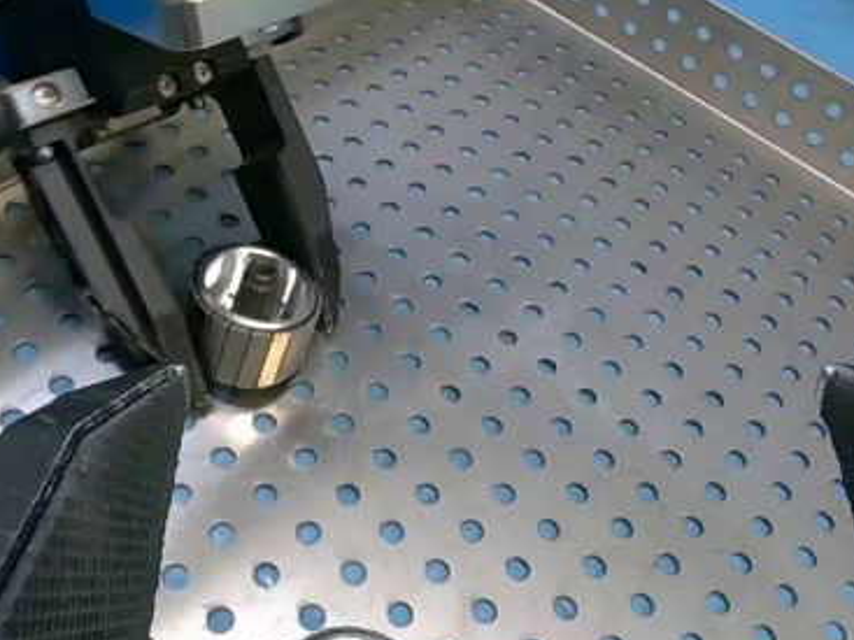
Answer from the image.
Would you mind estimating how wide the roller is in cm? Answer: 2.9 cm.
Along the viewing direction, how far away is the roller in cm? Answer: 23.9 cm.
